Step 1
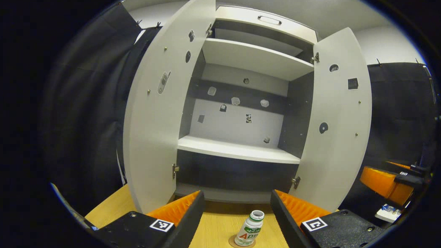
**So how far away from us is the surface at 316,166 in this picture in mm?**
349 millimeters

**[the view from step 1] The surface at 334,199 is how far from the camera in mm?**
212 millimeters

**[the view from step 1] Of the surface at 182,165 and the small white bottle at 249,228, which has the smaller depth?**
the small white bottle at 249,228

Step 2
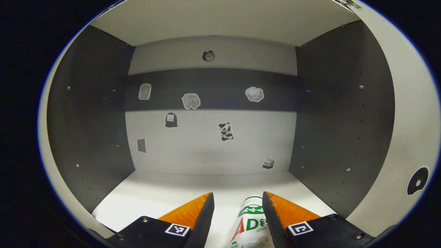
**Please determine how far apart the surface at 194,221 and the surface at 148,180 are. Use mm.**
327 millimeters

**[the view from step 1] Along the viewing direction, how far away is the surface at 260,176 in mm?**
658 millimeters

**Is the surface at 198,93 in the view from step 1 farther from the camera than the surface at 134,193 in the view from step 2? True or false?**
true

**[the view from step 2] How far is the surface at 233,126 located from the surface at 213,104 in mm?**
86 millimeters

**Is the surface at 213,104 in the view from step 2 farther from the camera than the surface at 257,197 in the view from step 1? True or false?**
false

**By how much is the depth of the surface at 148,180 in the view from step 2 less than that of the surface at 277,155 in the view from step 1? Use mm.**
178 millimeters

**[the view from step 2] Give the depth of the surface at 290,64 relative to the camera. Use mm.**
329 millimeters

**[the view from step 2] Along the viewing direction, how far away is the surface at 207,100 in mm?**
342 millimeters

